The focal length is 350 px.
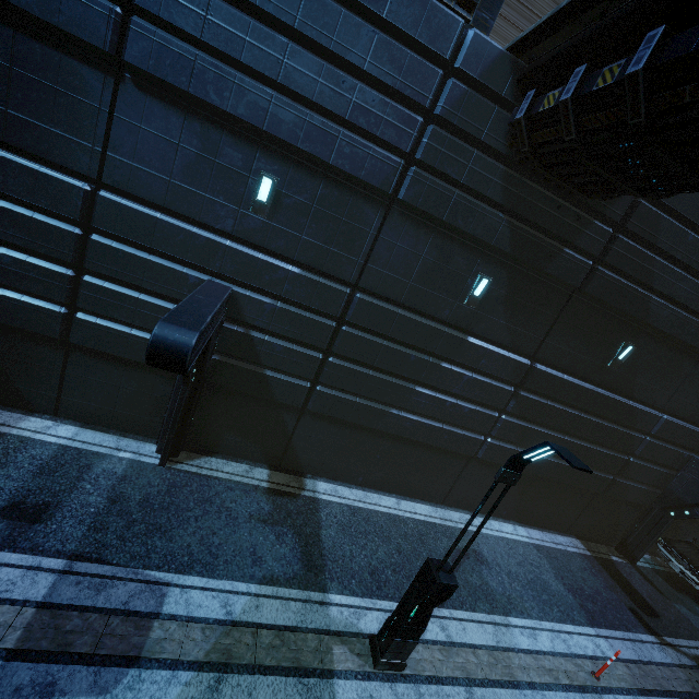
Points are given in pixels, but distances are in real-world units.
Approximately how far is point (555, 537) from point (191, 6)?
18810 millimetres

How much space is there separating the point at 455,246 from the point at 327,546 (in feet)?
27.5

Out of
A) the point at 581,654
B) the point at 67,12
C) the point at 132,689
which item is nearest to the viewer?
the point at 132,689

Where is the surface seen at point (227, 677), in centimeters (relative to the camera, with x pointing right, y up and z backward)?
(-200, -540, -575)

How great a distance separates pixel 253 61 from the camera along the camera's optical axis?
6.86 meters

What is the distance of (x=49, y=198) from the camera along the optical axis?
282 inches

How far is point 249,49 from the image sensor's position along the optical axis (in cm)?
679

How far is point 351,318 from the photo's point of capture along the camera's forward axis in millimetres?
9109

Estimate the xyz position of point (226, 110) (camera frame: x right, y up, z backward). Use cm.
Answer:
(-249, 484, -708)

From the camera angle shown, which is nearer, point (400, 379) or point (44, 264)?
point (44, 264)

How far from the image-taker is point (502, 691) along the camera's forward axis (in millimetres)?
7359

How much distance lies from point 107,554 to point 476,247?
10619 millimetres

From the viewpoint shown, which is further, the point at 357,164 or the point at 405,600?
the point at 357,164

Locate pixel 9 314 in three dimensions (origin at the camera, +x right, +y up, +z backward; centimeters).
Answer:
(-761, 79, -782)

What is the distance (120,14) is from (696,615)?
23.8 metres

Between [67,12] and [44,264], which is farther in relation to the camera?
[44,264]

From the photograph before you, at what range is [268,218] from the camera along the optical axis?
813 centimetres

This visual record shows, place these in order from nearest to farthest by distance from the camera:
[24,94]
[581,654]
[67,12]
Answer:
[67,12]
[24,94]
[581,654]

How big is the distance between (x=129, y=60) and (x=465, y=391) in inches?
429

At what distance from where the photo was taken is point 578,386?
1113 cm

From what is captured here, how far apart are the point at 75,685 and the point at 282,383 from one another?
20.6ft

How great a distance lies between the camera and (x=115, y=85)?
271 inches

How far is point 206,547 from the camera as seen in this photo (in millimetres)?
7566
